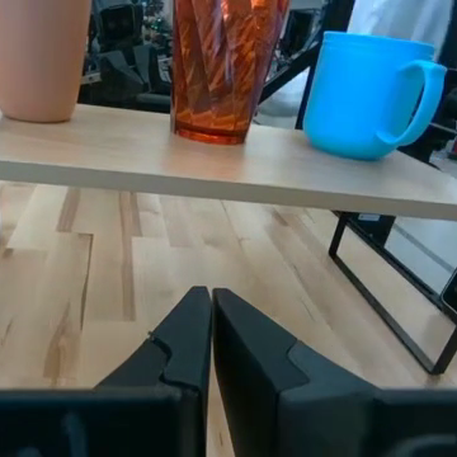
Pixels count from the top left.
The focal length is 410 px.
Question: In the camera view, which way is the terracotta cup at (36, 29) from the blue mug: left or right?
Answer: left

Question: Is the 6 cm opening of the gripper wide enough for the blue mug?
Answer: no

